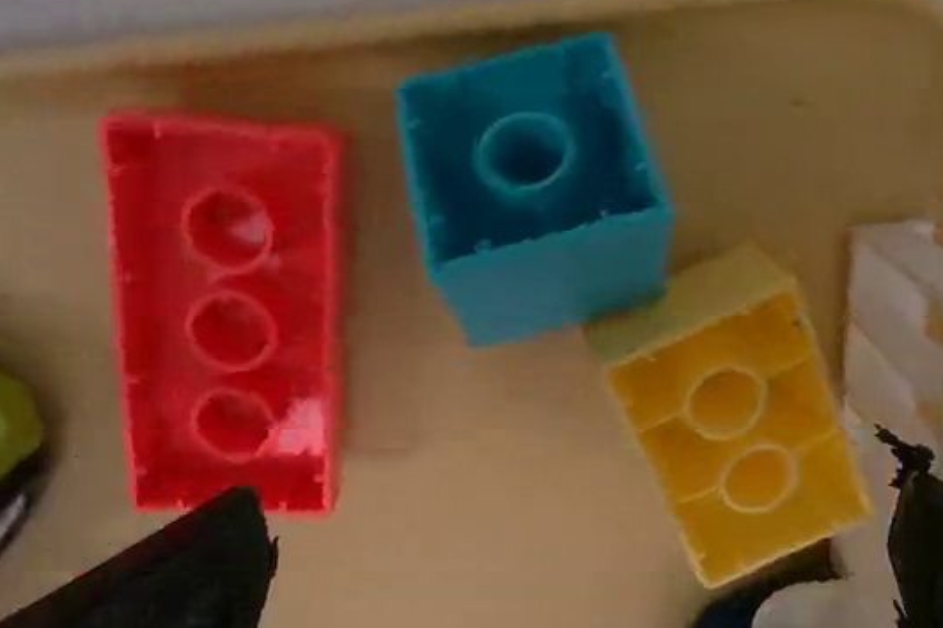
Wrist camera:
> To crop this photo so the yellow brick seen at (748,444) stays in but the red brick seen at (277,366) is cut off, which side should I trim from, left or right?
left
> Is the pixel column number of the red brick seen at (277,366) higher than that of the image's centre column?
no
> Imagine looking back at the camera from the far side of the scene. Would the yellow brick seen at (748,444) be on your right or left compared to the teal brick seen at (529,249)?
left
